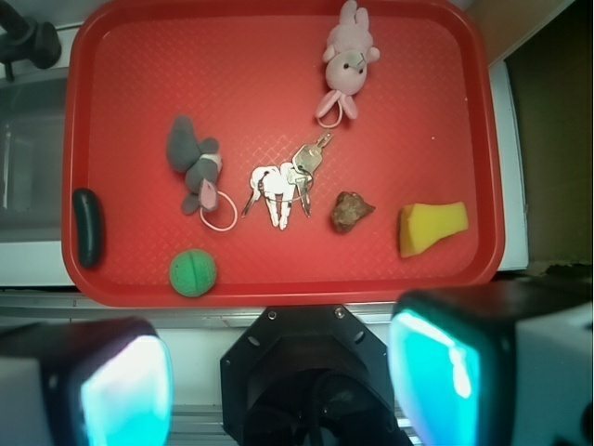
### What's the depth of the small brown rock seen at [352, 210] in this frame? No need to be exact.
26 cm

### Tell me how far into the scene the pale green dimpled ball seen at [193, 271] sits, measured from the camera. No need to be exact.
26 cm

### Would you say the green sponge seen at [432, 228] sits under 50 cm away from the camera?
yes

### distance from the small brown rock seen at [352, 210] to the pale green dimpled ball seen at [193, 271]? No need to be exact.
14 cm

### Depth to the point at [511, 42], please. No need to be exact.
24 cm

### How much distance separates the camera from the red tray seen at [279, 56]? No need to be exact.
30 cm

